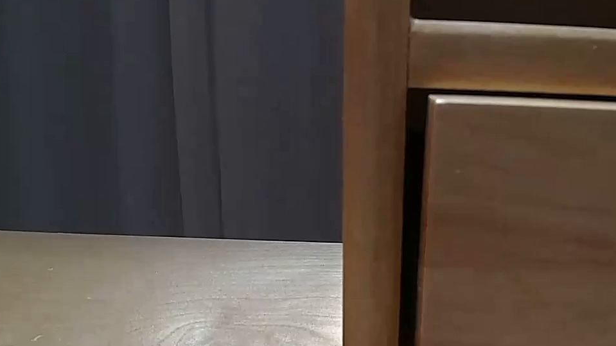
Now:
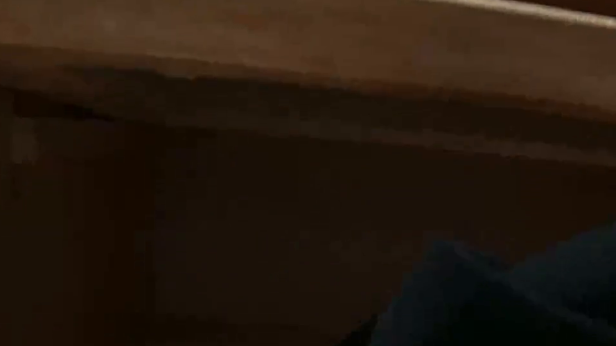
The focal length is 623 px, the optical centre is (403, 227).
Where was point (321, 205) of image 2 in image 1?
out of view
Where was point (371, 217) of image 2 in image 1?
out of view
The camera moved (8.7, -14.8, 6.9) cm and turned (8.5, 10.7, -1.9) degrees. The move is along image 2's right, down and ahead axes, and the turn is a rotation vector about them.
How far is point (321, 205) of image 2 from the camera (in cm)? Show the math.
Match in image 1: out of view, so can't triangulate
Depth by eye ~ 42.4 cm
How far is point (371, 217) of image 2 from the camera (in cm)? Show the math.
Match in image 1: out of view, so can't triangulate
Depth by eye ~ 43.2 cm
